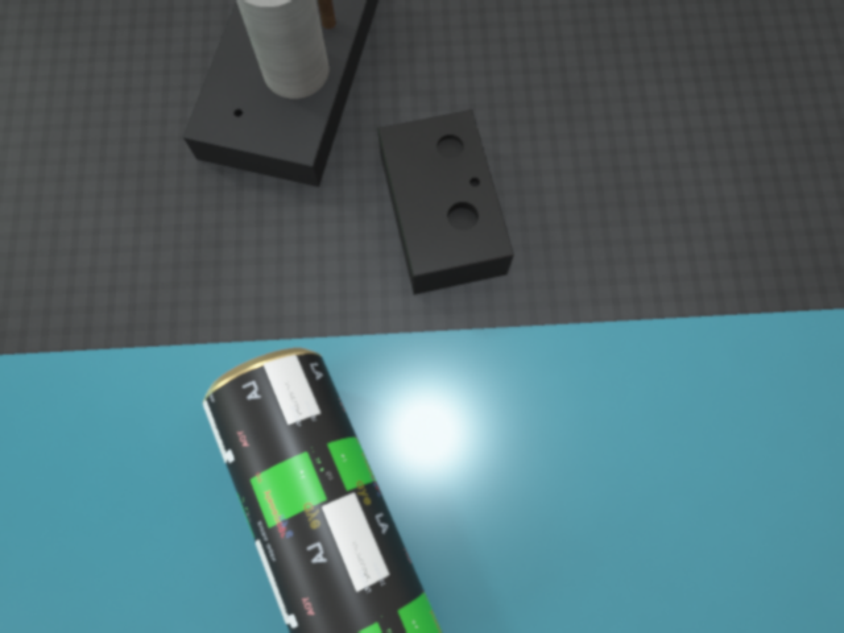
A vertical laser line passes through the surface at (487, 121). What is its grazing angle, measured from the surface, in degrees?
90
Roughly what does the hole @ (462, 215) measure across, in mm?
15
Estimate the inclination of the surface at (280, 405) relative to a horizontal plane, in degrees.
12
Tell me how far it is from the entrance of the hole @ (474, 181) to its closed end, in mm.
5
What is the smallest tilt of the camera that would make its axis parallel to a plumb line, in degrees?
17
